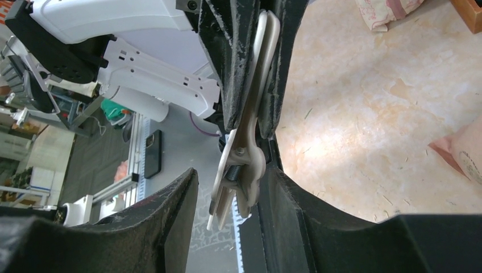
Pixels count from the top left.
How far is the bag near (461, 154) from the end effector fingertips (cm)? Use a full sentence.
Measured from the fingertips, the bag near (461, 154) is 28.9cm away.
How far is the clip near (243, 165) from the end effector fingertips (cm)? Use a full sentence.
Measured from the fingertips, the clip near (243, 165) is 2.7cm away.
